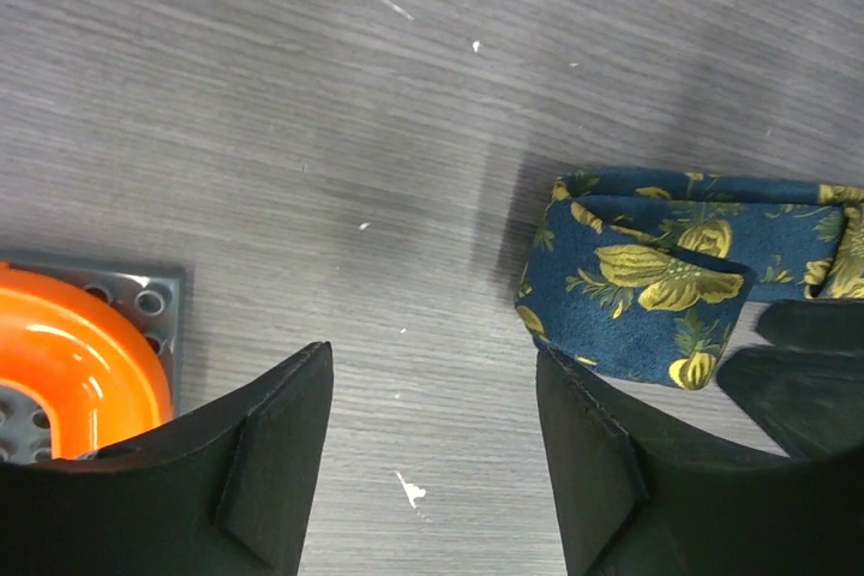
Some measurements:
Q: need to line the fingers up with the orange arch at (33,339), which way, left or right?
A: Left
